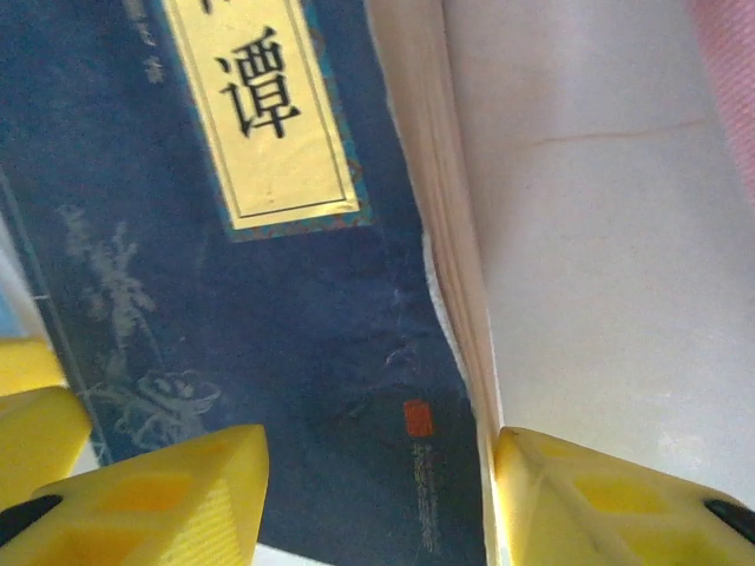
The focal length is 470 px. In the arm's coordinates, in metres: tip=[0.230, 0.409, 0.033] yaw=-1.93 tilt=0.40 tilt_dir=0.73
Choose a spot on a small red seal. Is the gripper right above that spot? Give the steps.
Small red seal: at (418, 418)
Spot straight below the gripper: (391, 432)
Error right in the image ≈ 0.005 m
Error up in the image ≈ 0.005 m
Image right, in the arm's axes = (cos(yaw), sin(yaw)) = (cos(-1.93), sin(-1.93)) = (-0.352, -0.936)
Image up, in the arm's axes = (-sin(yaw), cos(yaw)) = (0.936, -0.352)
Move = error right × image right + error up × image up = 0.005 × (-0.352, -0.936) + 0.005 × (0.936, -0.352) = (0.003, -0.006) m
New position = tip + move = (0.230, 0.409) + (0.003, -0.006) = (0.233, 0.403) m
Distance to move = √(0.003² + (-0.006)²) = 0.007 m
Lined up (within 0.02 m)? 0.007 < 0.02, so yes
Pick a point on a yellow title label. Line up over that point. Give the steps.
Yellow title label: at (266, 105)
Spot straight below the gripper: (391, 432)
Error right in the image ≈ -0.026 m
Error up in the image ≈ 0.066 m
Image right, in the arm's axes = (cos(yaw), sin(yaw)) = (cos(-1.93), sin(-1.93)) = (-0.352, -0.936)
Image up, in the arm's axes = (-sin(yaw), cos(yaw)) = (0.936, -0.352)
Move = error right × image right + error up × image up = -0.026 × (-0.352, -0.936) + 0.066 × (0.936, -0.352) = (0.071, 0.001) m
New position = tip + move = (0.230, 0.409) + (0.071, 0.001) = (0.301, 0.410) m
Distance to move = √(0.071² + 0.001²) = 0.071 m
Already lined up (within 0.02 m)? 0.071 ≥ 0.02, so no
